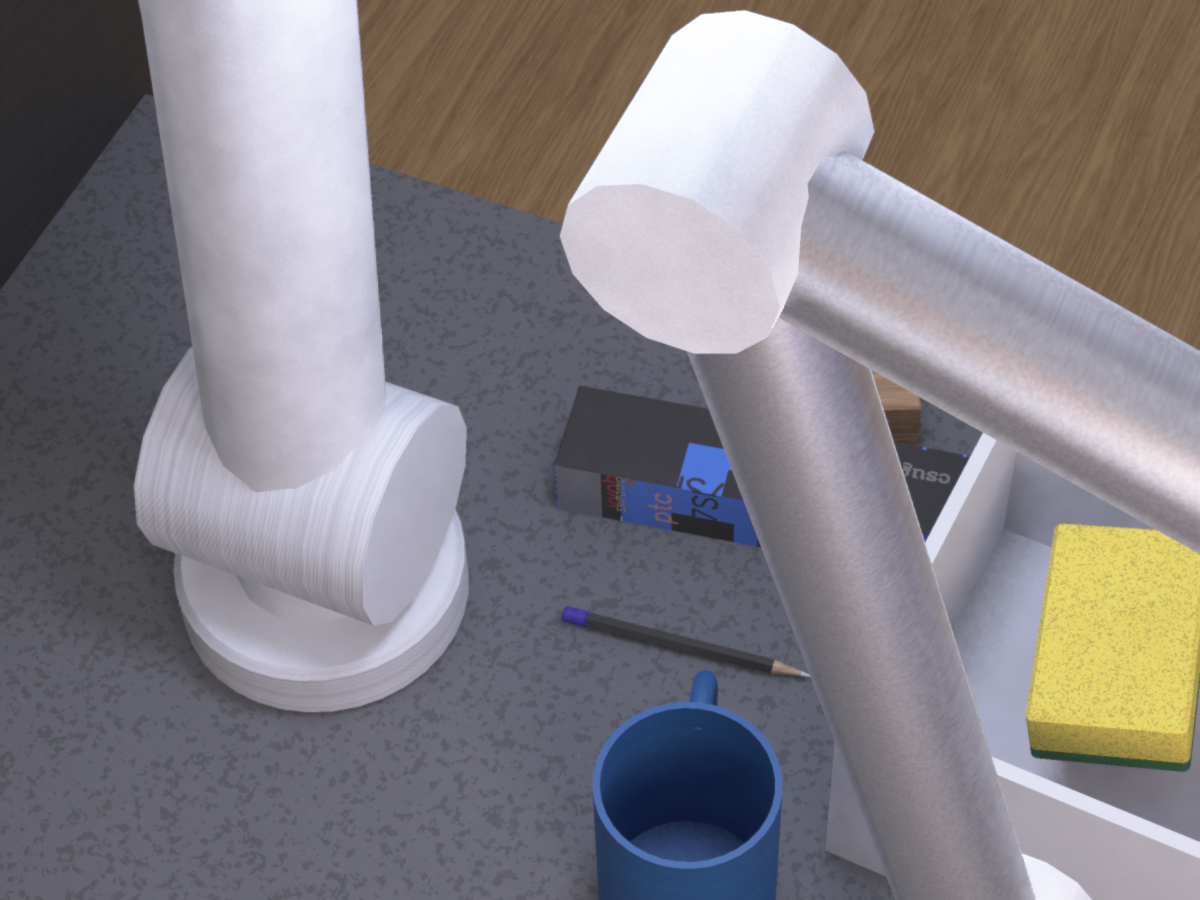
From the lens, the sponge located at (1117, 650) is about 110 centimeters away.
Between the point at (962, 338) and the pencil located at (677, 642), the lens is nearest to the point at (962, 338).
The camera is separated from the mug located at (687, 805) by 115 centimeters.
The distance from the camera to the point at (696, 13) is 255 centimeters.
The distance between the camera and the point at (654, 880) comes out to 106 centimeters.
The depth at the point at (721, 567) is 125 centimeters.
